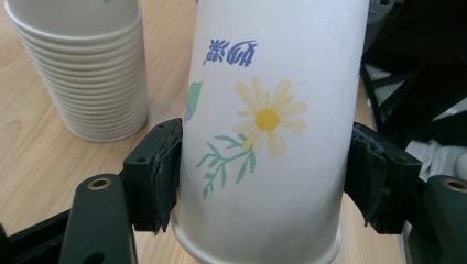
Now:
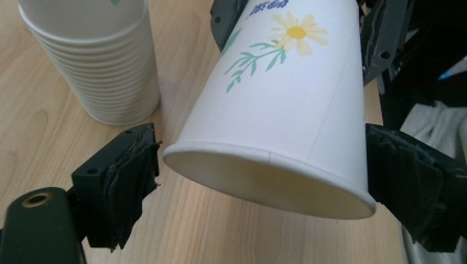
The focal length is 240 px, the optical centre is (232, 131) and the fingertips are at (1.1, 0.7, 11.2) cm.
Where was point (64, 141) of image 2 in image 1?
[33, 154]
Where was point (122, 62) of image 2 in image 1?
[109, 66]
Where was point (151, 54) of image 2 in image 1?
[141, 65]
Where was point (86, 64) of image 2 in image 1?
[68, 64]
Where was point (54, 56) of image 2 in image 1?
[34, 54]
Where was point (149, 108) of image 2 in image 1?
[134, 125]
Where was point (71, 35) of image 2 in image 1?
[54, 30]
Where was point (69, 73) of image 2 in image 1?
[49, 74]
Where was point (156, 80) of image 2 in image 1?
[145, 97]
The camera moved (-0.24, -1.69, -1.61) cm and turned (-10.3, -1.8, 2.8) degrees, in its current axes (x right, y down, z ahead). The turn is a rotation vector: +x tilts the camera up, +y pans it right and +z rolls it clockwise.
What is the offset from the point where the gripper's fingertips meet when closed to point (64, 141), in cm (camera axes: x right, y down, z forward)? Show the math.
In image 1: (33, 154)
Lens distortion: small
Corrected for the turn = (33, 154) rotated by (10.3, 1.8, -2.8) degrees = (47, 120)
Parallax in y = 120 - 141 = -21 px
Pixels from centre = 120 - 131 = -11 px
Depth = (focal length * move down - pixels from centre * move ahead) / parallax = (240 * (-1.69) - (-11) * (-1.61)) / (-21) = (-405.6 - 17.71) / (-21) = -423.31 / (-21) = 20.2 cm
Right of the camera ~ -14.3 cm
Down from the camera ~ 0.9 cm
Offset = (right, down, depth) - fingertips = (-14.3, 0.9, 20.2) - (1.1, 0.7, 11.2) = (-15.4, 0.2, 9.0) cm
Would closing now pinch that exact spot? no
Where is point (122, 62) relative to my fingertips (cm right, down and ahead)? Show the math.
In image 1: (109, 66)
Lens distortion: small
Corrected for the turn = (109, 66) rotated by (10.3, 1.8, -2.8) degrees = (106, 25)
Parallax in y = 25 - 62 = -37 px
Pixels from centre = 25 - 131 = -106 px
Depth = (focal length * move down - pixels from centre * move ahead) / parallax = (240 * (-1.69) - (-106) * (-1.61)) / (-37) = (-405.6 - 170.66) / (-37) = -576.26 / (-37) = 15.6 cm
Right of the camera = (x - centre x) * depth / focal length = (122 - 232) * 15.6 / 240 = -7.2 cm
Down from the camera = (y - centre y) * depth / focal length = (62 - 131) * 15.6 / 240 = -4.5 cm
Offset = (right, down, depth) - fingertips = (-7.2, -4.5, 15.6) - (1.1, 0.7, 11.2) = (-8.3, -5.2, 4.4) cm
Would closing now pinch that exact spot? no
